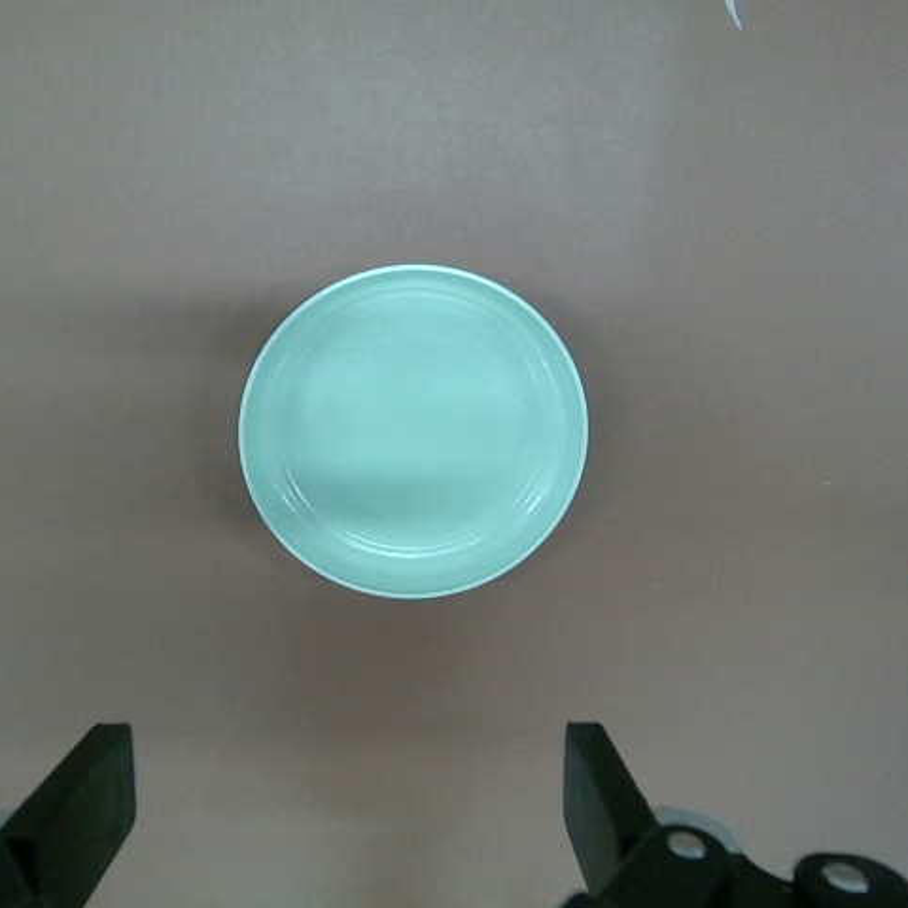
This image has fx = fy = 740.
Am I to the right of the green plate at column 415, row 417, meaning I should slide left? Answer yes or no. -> No
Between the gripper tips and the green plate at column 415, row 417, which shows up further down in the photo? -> The gripper tips.
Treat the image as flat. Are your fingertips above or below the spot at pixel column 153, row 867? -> Above.
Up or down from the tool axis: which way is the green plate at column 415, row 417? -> Up.
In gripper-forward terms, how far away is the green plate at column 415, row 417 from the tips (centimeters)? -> Approx. 27.6 cm.
